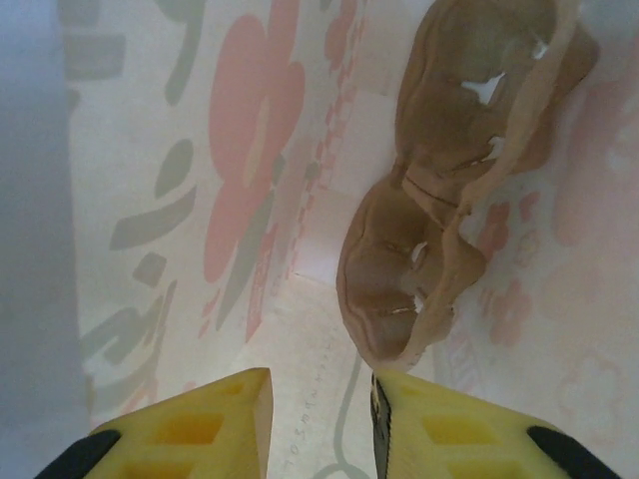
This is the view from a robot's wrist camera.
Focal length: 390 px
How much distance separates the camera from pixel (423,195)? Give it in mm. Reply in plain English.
It's 207 mm away.
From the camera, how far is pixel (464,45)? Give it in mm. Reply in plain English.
Somewhere near 220 mm.
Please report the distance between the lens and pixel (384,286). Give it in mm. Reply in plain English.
Somewhere near 262 mm.
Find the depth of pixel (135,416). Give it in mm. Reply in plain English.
The camera is 68 mm from pixel (135,416).
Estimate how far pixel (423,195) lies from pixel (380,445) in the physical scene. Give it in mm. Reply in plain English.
That's roughly 147 mm.
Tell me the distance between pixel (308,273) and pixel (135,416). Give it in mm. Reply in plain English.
About 240 mm.
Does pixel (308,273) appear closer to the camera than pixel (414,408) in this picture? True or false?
false
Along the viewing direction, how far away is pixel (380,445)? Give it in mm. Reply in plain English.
The camera is 83 mm from pixel (380,445).
